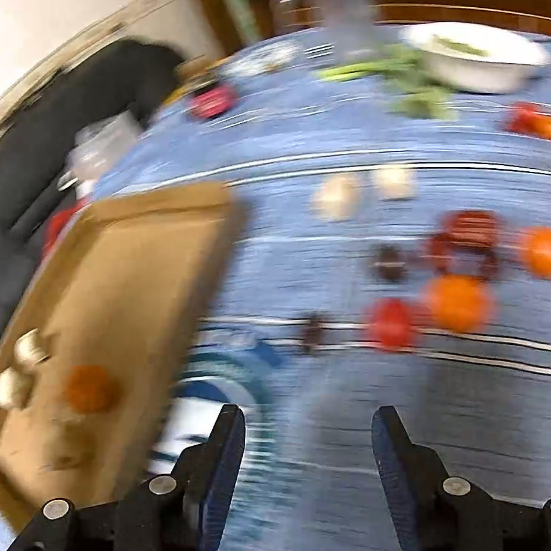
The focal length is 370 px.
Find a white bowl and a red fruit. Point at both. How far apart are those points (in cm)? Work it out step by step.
White bowl: pixel (529, 57), depth ≈ 26.5 cm
Red fruit: pixel (389, 325), depth ≈ 18.7 cm
Offset in the image plane ≈ 34.3 cm
Depth offset = 26.5 - 18.7 = 7.8 cm
Straight-line distance = √(offset in the image plane² + depth offset²) = √(34.3² + 7.8²) = 35.2 cm
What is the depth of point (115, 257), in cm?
32.5
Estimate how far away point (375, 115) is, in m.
0.31
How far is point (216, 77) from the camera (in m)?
0.40
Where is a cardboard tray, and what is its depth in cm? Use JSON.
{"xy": [122, 292], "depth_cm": 29.3}
